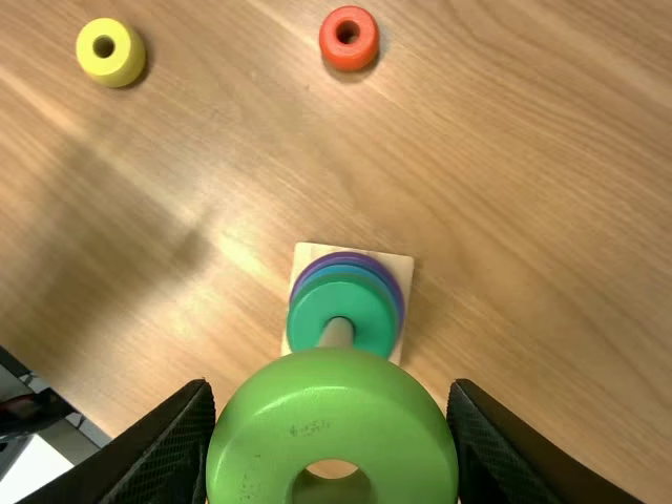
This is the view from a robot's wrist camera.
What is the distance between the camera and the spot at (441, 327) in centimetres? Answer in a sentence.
In this image, the depth of the spot at (441, 327) is roughly 30.1 centimetres.
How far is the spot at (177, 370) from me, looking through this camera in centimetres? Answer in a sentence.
The spot at (177, 370) appears at a camera distance of 31.7 centimetres.
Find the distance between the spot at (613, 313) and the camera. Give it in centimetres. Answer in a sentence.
The scene depth at the spot at (613, 313) is 29.1 centimetres.
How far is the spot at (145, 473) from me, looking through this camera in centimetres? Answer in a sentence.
The z-distance from the camera to the spot at (145, 473) is 6.3 centimetres.
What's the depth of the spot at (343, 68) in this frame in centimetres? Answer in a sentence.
Measured from the camera, the spot at (343, 68) is 29.6 centimetres away.
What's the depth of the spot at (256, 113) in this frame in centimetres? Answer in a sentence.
The spot at (256, 113) has a depth from the camera of 31.1 centimetres.
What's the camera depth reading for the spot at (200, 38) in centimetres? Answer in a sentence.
From the viewpoint of this photo, the spot at (200, 38) is 31.4 centimetres away.
